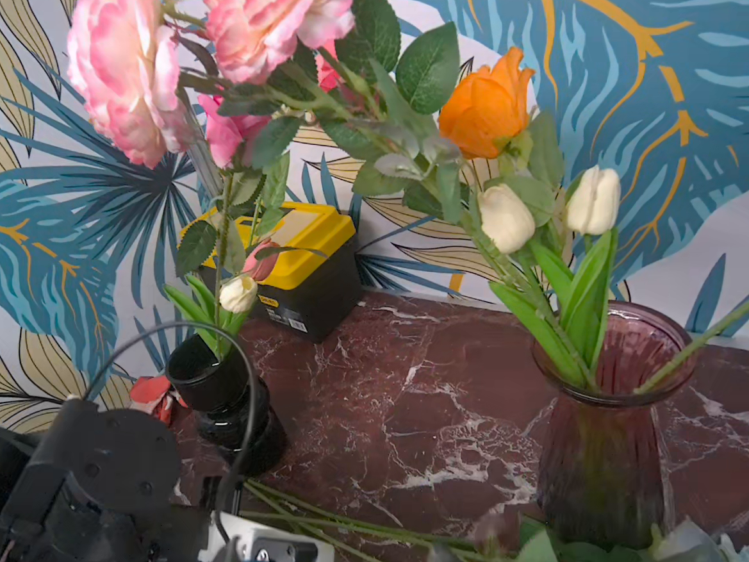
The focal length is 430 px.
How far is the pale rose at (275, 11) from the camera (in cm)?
18.3
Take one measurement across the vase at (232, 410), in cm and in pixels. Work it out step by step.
Physical size ≈ 20.3 cm
Opposite edges: (191, 336), (266, 472)
Apparent size = √((266 − 191)² + (472 − 336)²) = 155 px
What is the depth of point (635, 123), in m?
0.49
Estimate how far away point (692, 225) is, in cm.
51.1
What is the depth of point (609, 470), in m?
0.34
